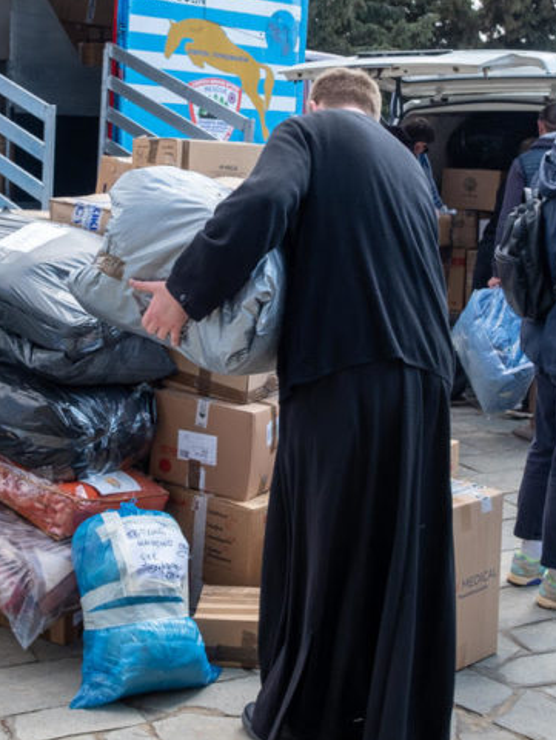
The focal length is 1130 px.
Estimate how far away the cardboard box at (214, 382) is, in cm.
381.2
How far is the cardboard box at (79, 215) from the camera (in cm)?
423.4
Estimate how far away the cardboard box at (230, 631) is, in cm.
337.7
